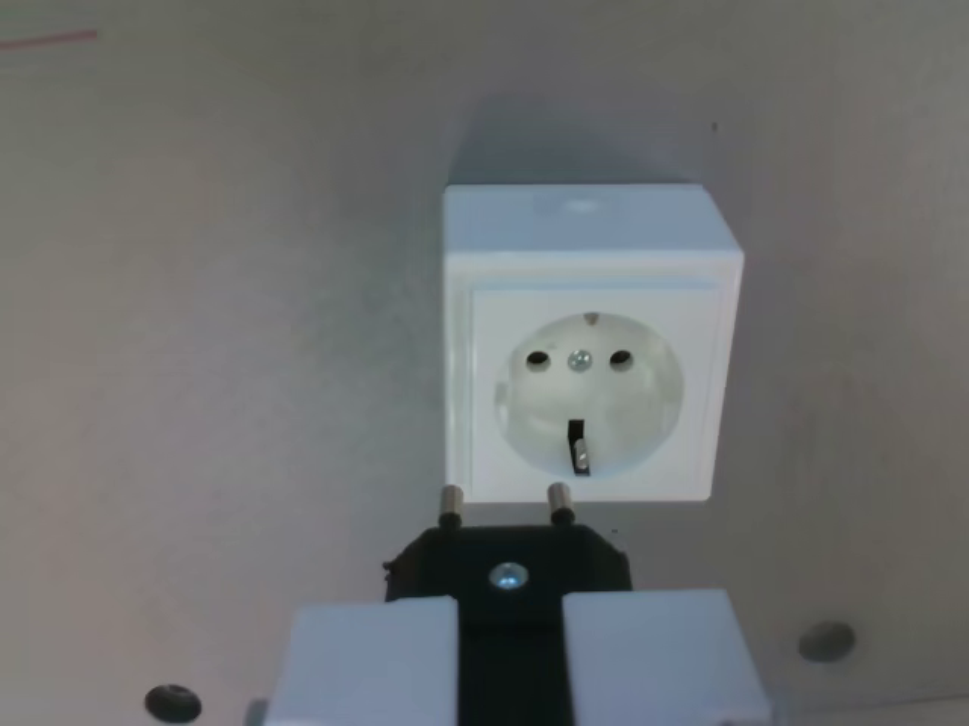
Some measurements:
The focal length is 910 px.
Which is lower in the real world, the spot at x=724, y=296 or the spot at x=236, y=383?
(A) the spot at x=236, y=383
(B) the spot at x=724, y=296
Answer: A
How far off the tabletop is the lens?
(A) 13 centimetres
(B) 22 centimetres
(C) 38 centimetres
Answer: B
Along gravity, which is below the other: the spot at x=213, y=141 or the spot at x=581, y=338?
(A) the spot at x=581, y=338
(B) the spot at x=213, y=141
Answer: B
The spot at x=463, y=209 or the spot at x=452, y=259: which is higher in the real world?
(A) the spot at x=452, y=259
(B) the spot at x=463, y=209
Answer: A
